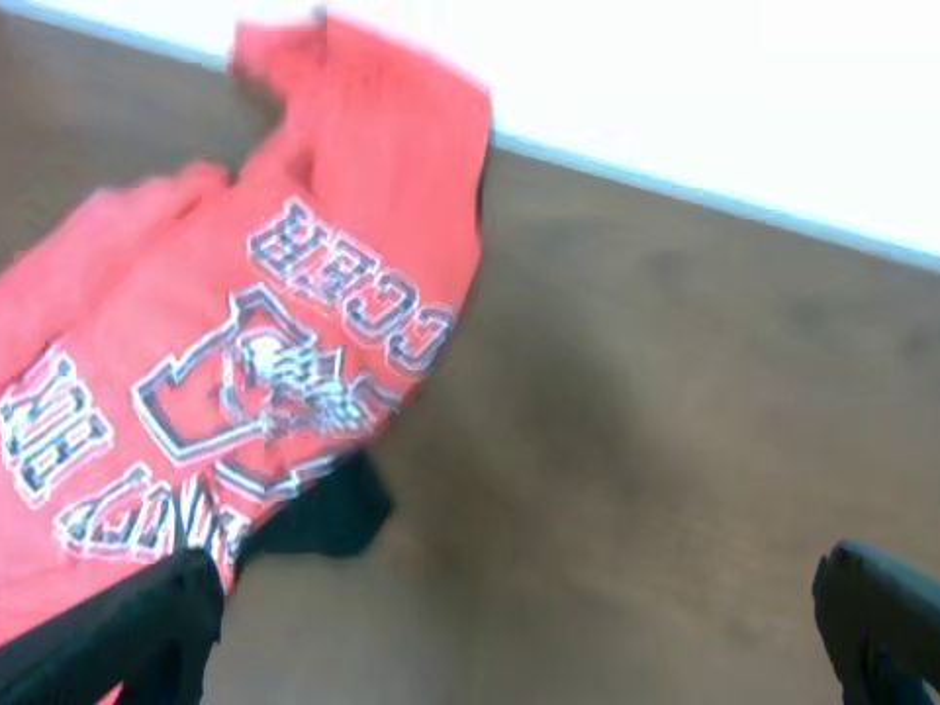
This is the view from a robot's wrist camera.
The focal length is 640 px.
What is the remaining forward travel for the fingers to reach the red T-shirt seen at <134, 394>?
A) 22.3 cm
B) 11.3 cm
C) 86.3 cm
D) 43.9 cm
A) 22.3 cm
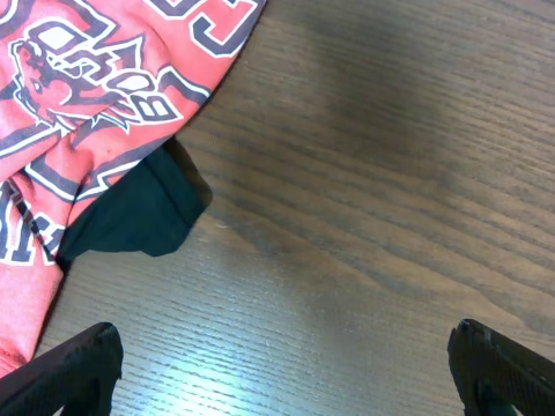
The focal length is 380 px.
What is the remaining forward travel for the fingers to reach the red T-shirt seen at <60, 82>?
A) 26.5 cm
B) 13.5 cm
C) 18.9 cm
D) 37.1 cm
B) 13.5 cm
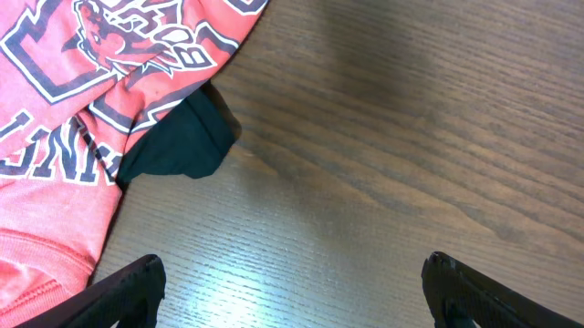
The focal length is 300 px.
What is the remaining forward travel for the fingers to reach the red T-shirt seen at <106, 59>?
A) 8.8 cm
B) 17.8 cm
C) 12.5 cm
C) 12.5 cm
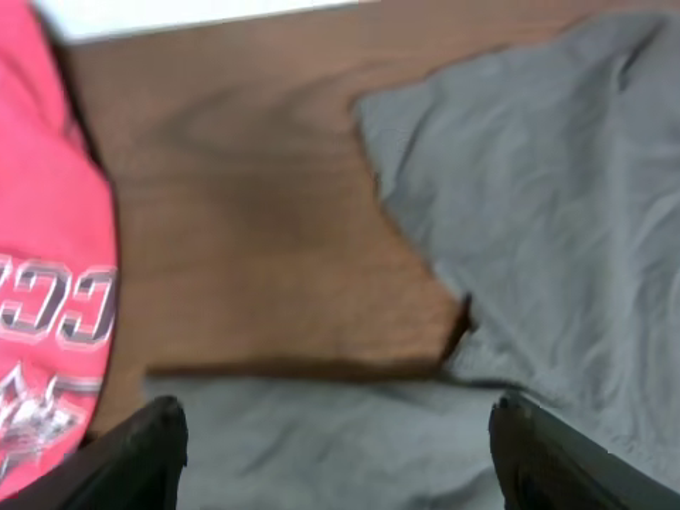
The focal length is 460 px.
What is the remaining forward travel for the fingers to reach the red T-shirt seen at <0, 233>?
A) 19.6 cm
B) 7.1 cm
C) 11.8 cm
A) 19.6 cm
